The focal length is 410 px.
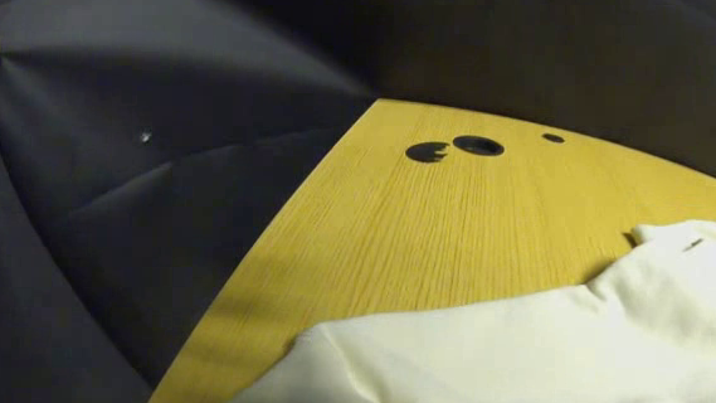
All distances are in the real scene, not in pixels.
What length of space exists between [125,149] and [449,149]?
34.8cm

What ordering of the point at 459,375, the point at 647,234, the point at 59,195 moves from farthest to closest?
1. the point at 59,195
2. the point at 647,234
3. the point at 459,375

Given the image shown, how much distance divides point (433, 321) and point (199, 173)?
1.199 ft

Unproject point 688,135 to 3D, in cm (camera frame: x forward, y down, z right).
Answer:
(39.6, -13.9, 42.1)

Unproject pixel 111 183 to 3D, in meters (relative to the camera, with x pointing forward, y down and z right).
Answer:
(0.396, -0.042, -0.273)

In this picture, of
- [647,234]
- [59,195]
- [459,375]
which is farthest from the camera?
[59,195]

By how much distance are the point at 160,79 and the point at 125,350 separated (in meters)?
0.372

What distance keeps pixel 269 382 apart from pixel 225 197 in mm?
354

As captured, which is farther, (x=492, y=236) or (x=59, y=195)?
(x=59, y=195)

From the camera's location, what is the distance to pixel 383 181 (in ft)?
1.118

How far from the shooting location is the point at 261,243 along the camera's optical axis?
26.5cm

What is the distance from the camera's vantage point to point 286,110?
1.583 feet

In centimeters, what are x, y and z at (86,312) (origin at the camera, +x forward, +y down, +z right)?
(37.1, 12.0, -31.5)

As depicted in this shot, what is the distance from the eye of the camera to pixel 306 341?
17.6 centimetres

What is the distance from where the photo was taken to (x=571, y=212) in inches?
12.23

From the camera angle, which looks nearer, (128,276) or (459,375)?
(459,375)

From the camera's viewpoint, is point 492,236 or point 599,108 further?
point 599,108

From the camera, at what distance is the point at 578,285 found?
23.1 centimetres

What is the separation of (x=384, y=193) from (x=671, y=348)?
0.243 m

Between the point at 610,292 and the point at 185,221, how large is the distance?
0.436 meters

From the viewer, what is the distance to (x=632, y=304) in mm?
197

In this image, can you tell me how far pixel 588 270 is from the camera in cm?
24.4

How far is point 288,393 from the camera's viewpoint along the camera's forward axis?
0.488 feet
